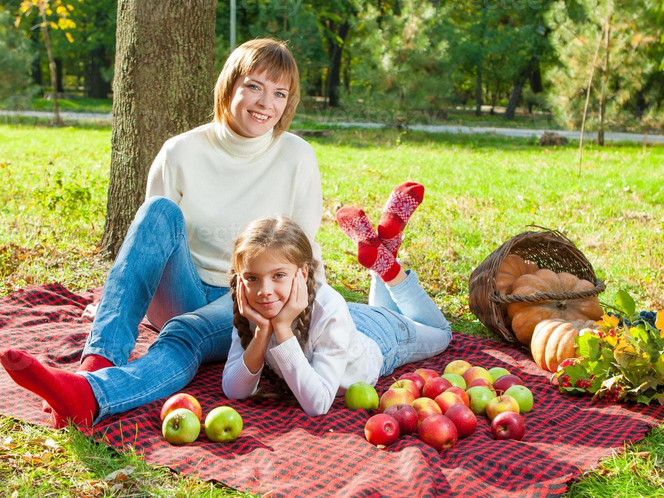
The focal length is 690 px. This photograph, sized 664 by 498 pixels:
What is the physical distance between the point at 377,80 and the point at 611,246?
465 inches

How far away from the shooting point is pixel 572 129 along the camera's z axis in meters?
17.3

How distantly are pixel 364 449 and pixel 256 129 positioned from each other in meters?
1.66

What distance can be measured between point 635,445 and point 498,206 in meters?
5.39

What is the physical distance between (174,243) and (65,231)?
3291mm

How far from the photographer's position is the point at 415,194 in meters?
4.28

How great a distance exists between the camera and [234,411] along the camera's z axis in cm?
278

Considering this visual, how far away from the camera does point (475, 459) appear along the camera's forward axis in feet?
8.80

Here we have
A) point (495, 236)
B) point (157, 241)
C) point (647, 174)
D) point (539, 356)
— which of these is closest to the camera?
point (157, 241)

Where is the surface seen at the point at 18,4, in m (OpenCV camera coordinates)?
(-12.17, -9.50, 26.63)

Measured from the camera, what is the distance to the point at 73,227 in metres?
6.14

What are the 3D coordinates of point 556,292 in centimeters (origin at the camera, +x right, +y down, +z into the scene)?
(135, 26, 419)

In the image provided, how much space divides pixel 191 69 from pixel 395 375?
2.83m

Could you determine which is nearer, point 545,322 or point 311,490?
point 311,490

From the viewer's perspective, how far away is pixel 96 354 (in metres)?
2.86

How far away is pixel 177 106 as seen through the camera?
5.11 m

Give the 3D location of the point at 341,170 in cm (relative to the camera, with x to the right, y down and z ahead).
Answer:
(15, -123, 1086)

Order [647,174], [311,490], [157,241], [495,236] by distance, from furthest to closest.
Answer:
[647,174] → [495,236] → [157,241] → [311,490]

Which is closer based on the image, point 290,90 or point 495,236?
point 290,90

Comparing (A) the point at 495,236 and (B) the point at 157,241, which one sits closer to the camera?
(B) the point at 157,241

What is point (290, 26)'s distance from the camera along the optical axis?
21.9 meters

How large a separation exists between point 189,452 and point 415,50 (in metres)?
15.5

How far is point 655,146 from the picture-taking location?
16.5 meters
